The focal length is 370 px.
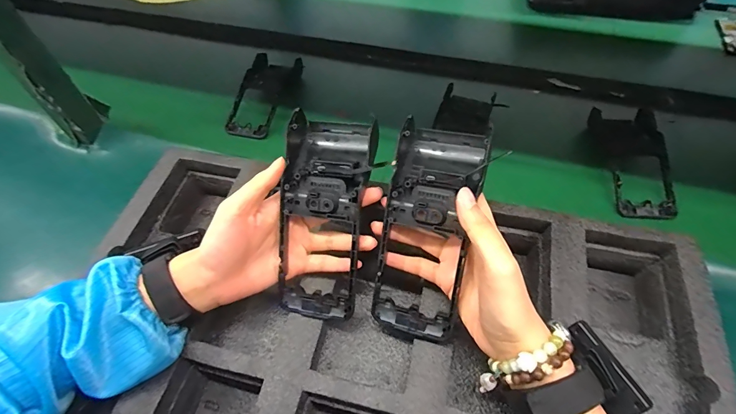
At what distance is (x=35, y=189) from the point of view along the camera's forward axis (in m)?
0.56

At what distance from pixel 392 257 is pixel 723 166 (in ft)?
2.10

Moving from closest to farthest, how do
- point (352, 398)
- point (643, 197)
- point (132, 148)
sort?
1. point (352, 398)
2. point (643, 197)
3. point (132, 148)

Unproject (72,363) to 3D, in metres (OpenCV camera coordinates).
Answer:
(-0.220, 0.116, 0.277)

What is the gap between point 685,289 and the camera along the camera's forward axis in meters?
0.34

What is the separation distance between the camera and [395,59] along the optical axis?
715mm

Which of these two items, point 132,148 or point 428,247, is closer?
point 428,247

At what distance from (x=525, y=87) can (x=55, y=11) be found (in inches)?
41.60

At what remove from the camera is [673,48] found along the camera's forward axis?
0.73 m

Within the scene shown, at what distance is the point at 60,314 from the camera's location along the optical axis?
0.28m

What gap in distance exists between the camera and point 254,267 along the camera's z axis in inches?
12.82

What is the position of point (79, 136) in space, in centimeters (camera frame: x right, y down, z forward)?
(-44.0, -10.8, 57.0)

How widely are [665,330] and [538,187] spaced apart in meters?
0.22

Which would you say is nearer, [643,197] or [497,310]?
[497,310]

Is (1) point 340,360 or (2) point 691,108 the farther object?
(2) point 691,108

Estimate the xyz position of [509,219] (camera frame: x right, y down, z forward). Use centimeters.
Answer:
(14.8, 1.3, 39.0)

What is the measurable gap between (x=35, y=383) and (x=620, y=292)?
0.55 meters

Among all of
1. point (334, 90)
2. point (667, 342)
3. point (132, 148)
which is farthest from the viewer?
point (334, 90)

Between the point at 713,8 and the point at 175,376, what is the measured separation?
111.4cm

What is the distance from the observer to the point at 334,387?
1.014 feet

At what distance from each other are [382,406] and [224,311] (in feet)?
0.58

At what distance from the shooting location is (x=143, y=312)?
0.29 m

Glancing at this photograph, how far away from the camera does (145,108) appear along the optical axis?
2.113ft
